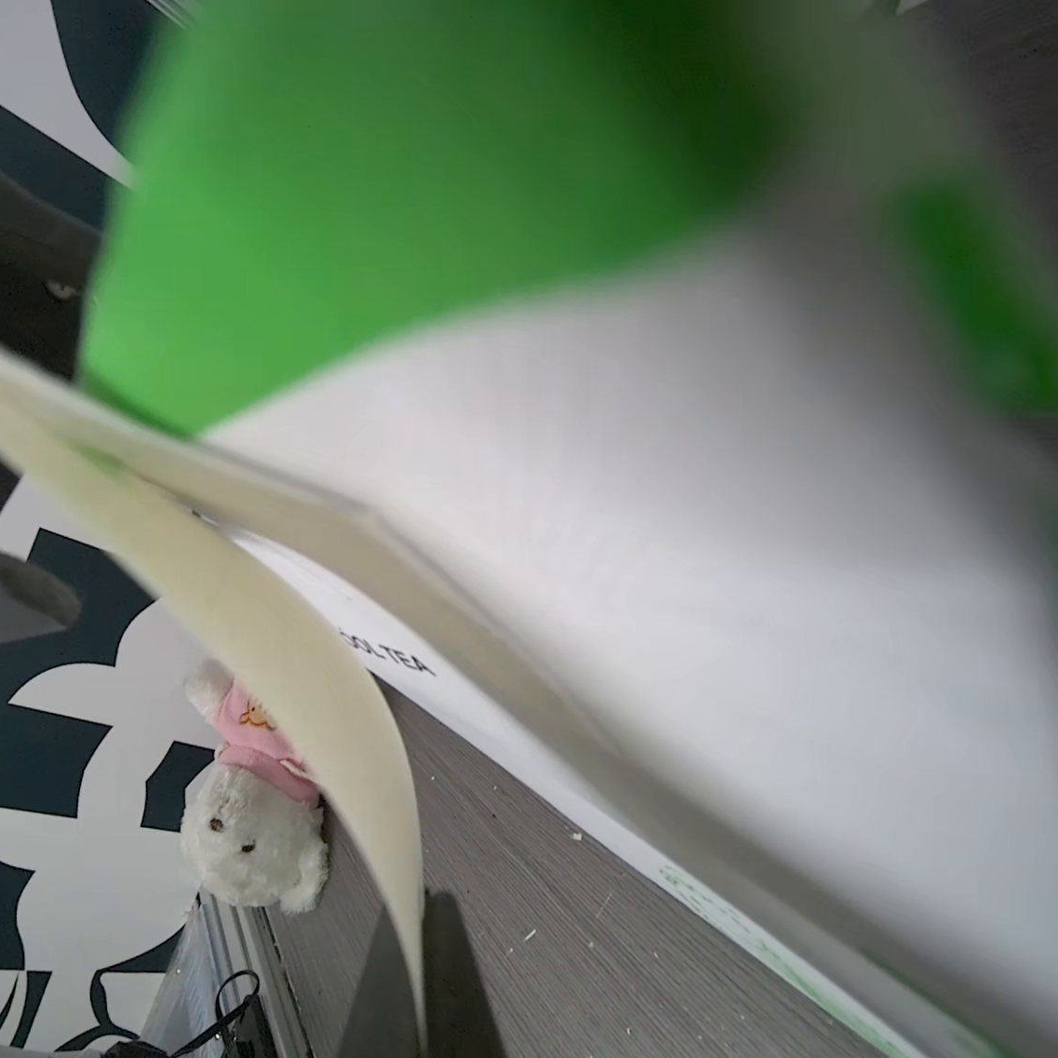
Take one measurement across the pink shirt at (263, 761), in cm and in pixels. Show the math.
Actual size ~ 10.4 cm
Opposite edges: (218, 709), (297, 800)
Size in the image = sqrt((297 - 218)**2 + (800 - 709)**2) = 121 px
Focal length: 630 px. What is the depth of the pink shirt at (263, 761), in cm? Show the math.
Distance = focal length * actual size / size in the image = 630 * 10.4 / 121 = 54.1 cm
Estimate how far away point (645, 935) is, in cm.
28.9
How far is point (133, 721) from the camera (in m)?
0.68
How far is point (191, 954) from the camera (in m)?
0.70
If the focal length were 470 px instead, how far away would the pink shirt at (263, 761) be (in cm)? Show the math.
Distance = focal length * actual size / size in the image = 470 * 10.4 / 121 = 40.4 cm
